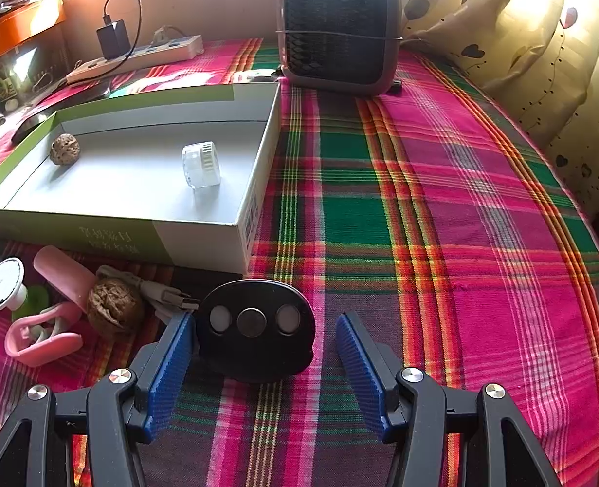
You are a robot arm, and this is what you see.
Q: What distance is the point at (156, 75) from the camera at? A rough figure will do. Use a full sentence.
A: From where the picture was taken, the point at (156, 75) is about 33 centimeters away.
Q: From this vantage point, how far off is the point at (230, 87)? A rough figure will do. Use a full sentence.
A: The distance from the camera to the point at (230, 87) is 20 centimeters.
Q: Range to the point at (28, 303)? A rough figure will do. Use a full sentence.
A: The image puts the point at (28, 303) at a depth of 12 centimeters.
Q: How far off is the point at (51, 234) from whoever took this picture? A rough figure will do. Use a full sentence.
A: Looking through the camera, the point at (51, 234) is about 13 centimeters away.
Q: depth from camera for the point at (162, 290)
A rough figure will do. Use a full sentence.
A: The z-distance from the camera to the point at (162, 290) is 12 centimeters.
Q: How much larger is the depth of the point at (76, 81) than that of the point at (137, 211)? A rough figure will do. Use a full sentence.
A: The depth gap between the point at (137, 211) and the farther point at (76, 81) is 19 centimeters.
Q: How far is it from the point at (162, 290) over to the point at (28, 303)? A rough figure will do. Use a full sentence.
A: From the point at (162, 290) to the point at (28, 303) it is 10 centimeters.
